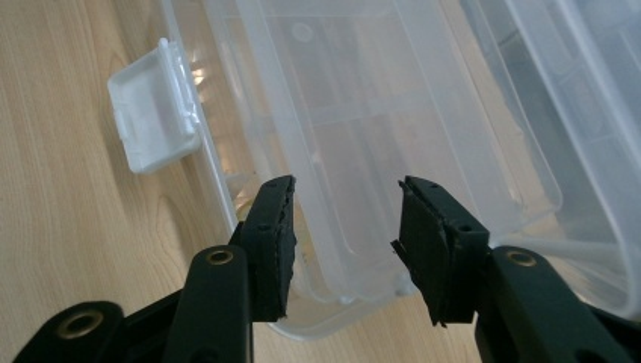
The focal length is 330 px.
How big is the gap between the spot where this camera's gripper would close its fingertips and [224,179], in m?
0.094

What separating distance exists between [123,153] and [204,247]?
9.7cm

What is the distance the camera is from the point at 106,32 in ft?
0.901

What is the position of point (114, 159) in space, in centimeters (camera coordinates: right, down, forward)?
(-15.8, -1.7, 25.1)

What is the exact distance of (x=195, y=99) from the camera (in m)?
0.188

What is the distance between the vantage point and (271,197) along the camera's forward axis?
3.64 inches

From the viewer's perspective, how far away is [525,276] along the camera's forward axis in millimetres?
63

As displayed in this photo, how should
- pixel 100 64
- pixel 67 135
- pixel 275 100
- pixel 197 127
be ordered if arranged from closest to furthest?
pixel 197 127 < pixel 275 100 < pixel 67 135 < pixel 100 64

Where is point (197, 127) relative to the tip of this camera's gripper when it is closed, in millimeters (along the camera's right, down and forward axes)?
(-78, -37, 73)

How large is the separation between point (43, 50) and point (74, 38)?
2.4 centimetres

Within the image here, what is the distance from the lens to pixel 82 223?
232mm

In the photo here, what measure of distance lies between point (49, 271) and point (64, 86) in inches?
5.43

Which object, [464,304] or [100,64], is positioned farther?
[100,64]

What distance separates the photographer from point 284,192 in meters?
0.097

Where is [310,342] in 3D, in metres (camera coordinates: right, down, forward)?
(-0.008, 0.135, 0.274)

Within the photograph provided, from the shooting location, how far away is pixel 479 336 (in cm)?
7.2

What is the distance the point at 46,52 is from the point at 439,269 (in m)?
0.321

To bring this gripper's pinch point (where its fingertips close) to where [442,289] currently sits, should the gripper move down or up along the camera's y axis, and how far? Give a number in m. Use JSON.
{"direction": "down", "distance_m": 0.019}

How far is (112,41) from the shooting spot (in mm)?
275

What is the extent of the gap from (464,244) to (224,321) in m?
0.051

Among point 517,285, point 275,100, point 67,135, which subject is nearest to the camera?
point 517,285

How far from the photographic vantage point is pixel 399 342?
305 millimetres

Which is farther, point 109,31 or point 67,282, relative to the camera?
point 109,31

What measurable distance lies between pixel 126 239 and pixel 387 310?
23.2 cm

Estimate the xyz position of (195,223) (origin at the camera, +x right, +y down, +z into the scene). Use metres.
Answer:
(-0.099, 0.034, 0.262)

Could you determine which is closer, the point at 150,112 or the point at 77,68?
the point at 150,112

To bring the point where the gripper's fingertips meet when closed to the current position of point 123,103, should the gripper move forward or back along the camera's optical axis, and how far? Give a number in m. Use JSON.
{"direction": "forward", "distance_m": 0.095}
